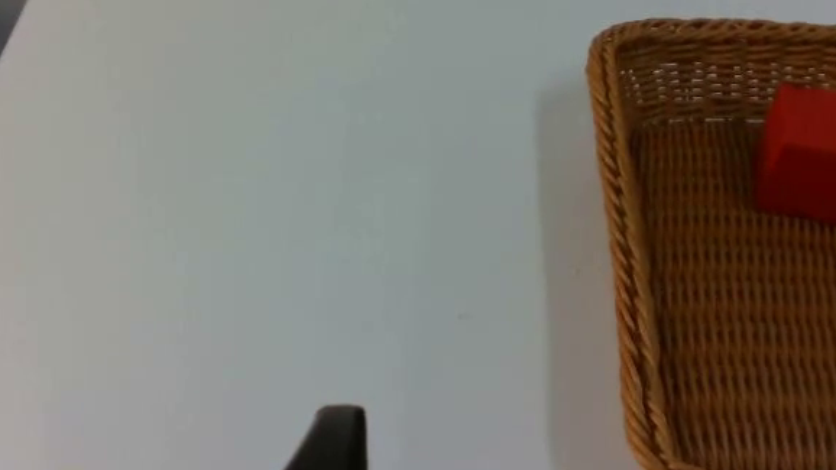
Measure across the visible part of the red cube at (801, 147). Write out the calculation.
Physical span ~ 6.8 cm
Edges: (801, 87), (801, 216)
Span in pixels = 216 - 87 = 129 px
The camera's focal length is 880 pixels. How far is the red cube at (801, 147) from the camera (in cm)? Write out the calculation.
Depth = focal length * physical span / span in pixels = 880 * 6.8 / 129 = 46.4 cm
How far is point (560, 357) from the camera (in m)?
0.450
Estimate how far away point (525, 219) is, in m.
0.510
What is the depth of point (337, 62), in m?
0.608
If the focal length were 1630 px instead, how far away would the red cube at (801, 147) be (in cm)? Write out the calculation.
Depth = focal length * physical span / span in pixels = 1630 * 6.8 / 129 = 85.9 cm
